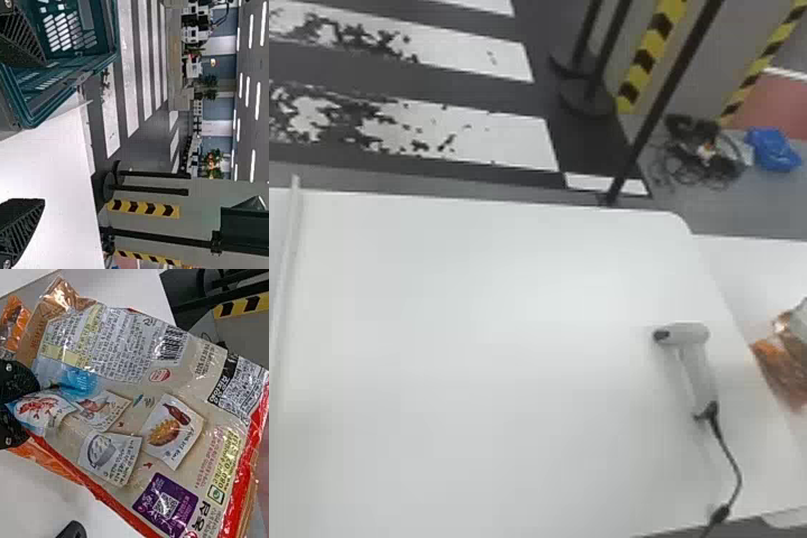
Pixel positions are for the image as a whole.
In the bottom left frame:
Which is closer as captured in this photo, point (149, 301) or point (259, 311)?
point (149, 301)

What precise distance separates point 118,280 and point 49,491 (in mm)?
333

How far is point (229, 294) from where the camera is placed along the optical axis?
1.229 m

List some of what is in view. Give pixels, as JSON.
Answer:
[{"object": "red-edged snack bag", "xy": [114, 415]}]

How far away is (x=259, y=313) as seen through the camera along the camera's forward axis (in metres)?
1.931

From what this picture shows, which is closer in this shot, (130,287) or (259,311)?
(130,287)

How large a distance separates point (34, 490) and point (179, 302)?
1.747 metres

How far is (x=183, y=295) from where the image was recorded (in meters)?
1.799

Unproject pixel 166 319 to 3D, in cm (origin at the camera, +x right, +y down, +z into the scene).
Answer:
(6.1, -16.5, 48.4)

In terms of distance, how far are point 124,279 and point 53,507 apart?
364 millimetres

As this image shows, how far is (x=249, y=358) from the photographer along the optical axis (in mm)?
2170

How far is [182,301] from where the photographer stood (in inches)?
70.70

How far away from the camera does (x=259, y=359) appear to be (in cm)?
212.4

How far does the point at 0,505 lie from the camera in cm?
28.5

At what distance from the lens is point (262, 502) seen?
3514mm

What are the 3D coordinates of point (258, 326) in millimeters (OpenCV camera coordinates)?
(968, -606, 1988)

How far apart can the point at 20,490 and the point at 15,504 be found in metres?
0.019
